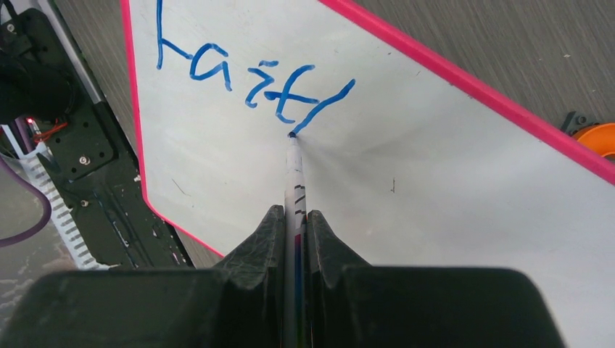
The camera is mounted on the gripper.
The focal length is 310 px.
The estimated distance from the marker @ (x=295, y=182) to the surface at (x=439, y=198) is 77 mm.
In this photo, of the marker @ (x=295, y=182) and the surface at (x=289, y=114), the more distant one is the surface at (x=289, y=114).
From the camera's viewpoint, the farther of the surface at (x=99, y=20) and the surface at (x=439, y=198) is the surface at (x=99, y=20).
Comparing how far the surface at (x=104, y=203) and the surface at (x=316, y=162) are from the camera, the nearer is the surface at (x=316, y=162).
The surface at (x=502, y=44) lies at roughly 349 mm from the camera.
Along the camera's viewing axis, the surface at (x=248, y=254) is 90 mm out.
Taking depth into account, the surface at (x=104, y=203) and the surface at (x=248, y=254) are 371 mm apart.
